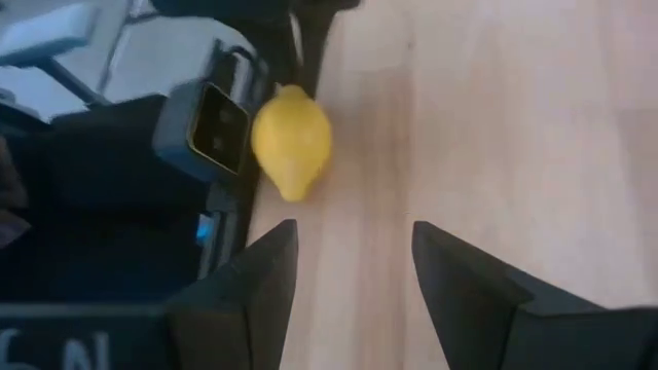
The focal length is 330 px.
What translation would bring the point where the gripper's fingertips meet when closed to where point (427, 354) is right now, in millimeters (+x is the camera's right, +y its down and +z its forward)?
(30, 52, 30)

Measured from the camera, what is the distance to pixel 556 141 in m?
0.152

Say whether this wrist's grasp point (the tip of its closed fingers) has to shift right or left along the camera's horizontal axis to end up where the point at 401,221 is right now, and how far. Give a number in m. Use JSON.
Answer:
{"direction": "right", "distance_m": 0.025}

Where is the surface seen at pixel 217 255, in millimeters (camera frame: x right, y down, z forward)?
(-62, 40, 186)

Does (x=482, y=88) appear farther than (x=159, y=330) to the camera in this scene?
Yes

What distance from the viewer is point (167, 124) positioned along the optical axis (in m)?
0.167

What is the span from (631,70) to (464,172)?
88mm

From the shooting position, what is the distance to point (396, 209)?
0.166 m

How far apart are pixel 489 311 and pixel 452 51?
164 millimetres

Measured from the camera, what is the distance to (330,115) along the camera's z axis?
0.201 meters

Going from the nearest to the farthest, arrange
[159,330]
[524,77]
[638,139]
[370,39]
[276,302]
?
[159,330], [276,302], [638,139], [524,77], [370,39]

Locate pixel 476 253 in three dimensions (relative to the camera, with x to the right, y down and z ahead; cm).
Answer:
(3.5, 1.6, 7.9)

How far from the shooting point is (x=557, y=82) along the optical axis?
16.2cm

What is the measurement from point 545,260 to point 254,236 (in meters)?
0.141

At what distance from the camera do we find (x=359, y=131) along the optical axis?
19.0cm

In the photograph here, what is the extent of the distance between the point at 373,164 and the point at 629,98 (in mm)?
118

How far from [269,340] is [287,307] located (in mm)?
15

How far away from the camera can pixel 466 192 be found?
15.7 cm

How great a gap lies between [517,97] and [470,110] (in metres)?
0.023

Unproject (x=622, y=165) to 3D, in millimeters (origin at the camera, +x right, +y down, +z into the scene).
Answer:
(124, -7, 140)

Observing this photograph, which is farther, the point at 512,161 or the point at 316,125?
the point at 316,125

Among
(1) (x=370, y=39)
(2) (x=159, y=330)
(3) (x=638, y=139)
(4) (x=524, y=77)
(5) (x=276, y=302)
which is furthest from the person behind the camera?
(1) (x=370, y=39)

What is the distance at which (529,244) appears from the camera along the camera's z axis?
14.1 cm

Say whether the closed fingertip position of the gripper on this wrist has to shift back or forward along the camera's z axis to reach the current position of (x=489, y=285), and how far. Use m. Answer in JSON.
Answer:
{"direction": "back", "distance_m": 0.045}

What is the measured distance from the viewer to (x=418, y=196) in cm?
16.4

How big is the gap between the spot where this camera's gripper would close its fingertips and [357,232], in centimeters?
6.0

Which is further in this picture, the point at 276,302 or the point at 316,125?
the point at 316,125
